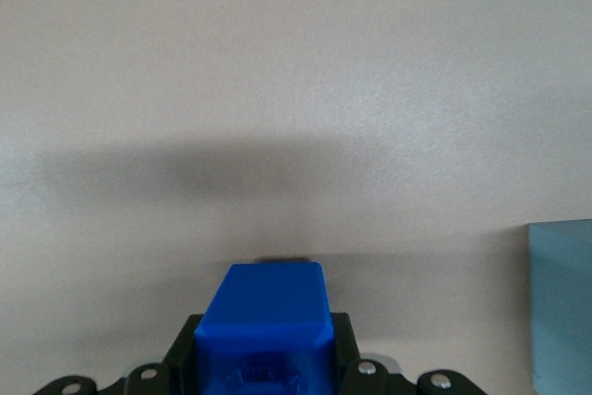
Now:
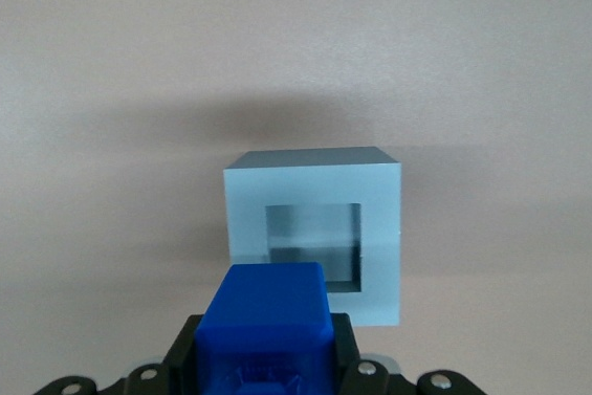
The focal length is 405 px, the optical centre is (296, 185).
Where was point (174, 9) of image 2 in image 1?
[432, 40]
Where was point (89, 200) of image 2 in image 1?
hidden
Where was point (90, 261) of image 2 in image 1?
hidden
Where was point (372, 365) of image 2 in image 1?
on the gripper
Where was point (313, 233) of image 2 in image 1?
out of view
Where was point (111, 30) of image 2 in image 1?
[345, 70]
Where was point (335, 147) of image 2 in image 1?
out of view
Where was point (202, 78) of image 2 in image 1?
[467, 128]
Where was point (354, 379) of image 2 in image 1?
on the gripper
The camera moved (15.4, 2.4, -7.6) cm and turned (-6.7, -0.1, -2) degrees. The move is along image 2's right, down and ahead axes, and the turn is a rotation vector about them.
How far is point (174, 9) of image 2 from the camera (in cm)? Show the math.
Same point in image 1: (432, 40)
Lens distortion: small
Without the rotation = (432, 40) rotated by (6.7, 0.1, 2) degrees = (446, -11)
Disparity in x = 446 − 174 = 272 px
Pixels from centre = 446 − 296 = 150 px
Depth = (focal length × move right − pixels from centre × move ahead) / disparity = (405 × 15.4 − 150 × (-7.6)) / 272 = (6237 − (-1140)) / 272 = 7377 / 272 = 27.1 cm
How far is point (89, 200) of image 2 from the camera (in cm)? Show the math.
Same point in image 1: hidden, so can't triangulate
Estimated depth ≈ 29.7 cm
